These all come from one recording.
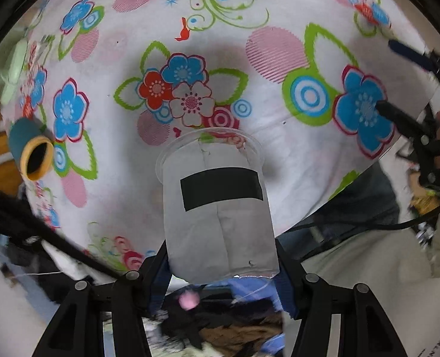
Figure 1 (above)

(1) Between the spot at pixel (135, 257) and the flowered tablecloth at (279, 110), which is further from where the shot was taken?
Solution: the spot at pixel (135, 257)
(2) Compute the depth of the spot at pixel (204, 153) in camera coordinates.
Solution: approximately 3.9 inches
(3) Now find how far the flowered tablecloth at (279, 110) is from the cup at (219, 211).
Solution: approximately 4.4 inches
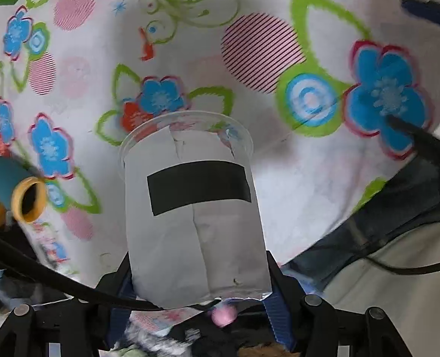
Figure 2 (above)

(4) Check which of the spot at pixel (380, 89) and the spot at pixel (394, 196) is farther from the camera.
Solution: the spot at pixel (394, 196)
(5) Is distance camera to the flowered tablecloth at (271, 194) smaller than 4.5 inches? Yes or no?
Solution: no
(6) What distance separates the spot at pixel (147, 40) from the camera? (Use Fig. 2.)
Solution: approximately 6.1 inches
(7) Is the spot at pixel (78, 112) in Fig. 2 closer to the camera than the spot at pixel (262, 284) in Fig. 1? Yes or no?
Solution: yes
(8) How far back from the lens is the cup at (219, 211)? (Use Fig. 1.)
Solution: approximately 3.2 inches
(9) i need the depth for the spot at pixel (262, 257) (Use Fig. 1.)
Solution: approximately 3.0 inches
